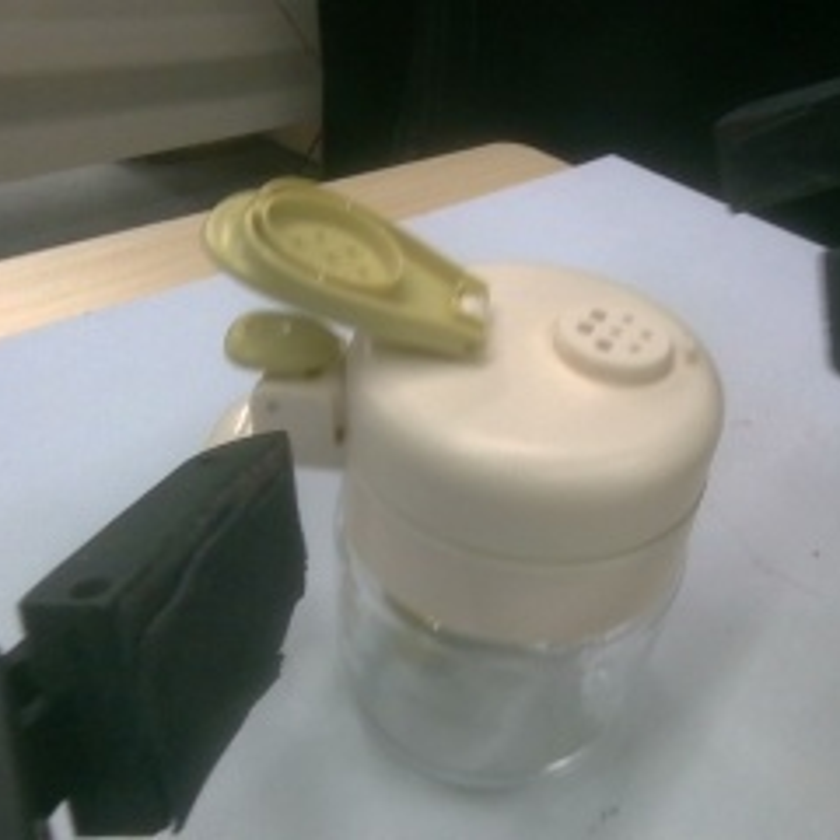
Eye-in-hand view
Determine the length of the jar. Tell me briefly.
Answer:
It's about 5 in long.
Is the width of the jar above 4.9 in?
Answer:
no
Depth of the jar from the viewer? Tell me briefly.
Answer:
Close to 5 in.
